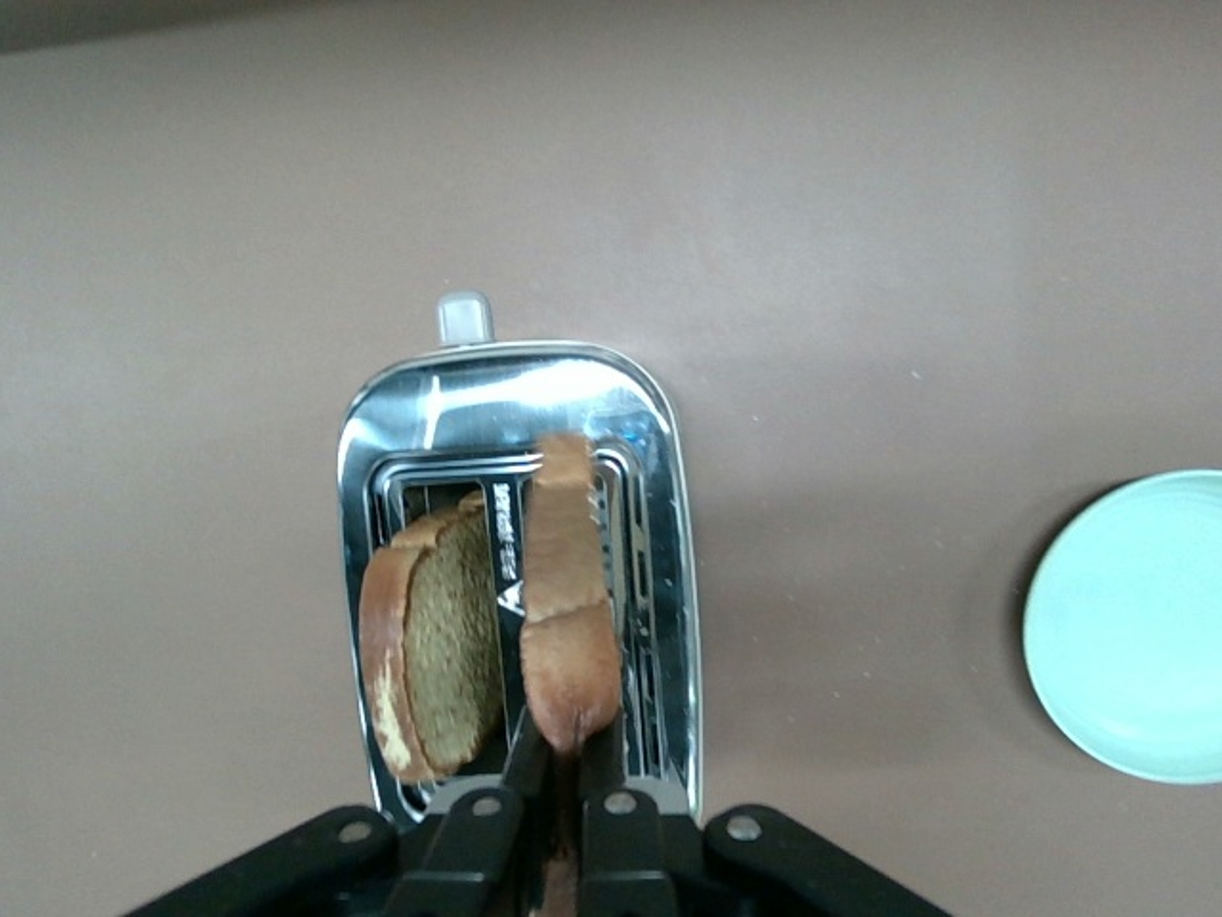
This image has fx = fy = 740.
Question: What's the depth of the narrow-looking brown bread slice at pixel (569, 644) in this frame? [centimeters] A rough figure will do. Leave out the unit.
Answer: 15

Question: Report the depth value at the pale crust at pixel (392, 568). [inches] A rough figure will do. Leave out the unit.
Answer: 11

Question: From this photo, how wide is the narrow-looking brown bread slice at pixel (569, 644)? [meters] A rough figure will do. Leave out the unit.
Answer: 0.02

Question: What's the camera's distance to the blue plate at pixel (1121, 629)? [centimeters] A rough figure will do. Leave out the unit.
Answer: 47

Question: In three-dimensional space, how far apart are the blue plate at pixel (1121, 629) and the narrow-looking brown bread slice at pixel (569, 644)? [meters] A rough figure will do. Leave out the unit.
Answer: 0.47

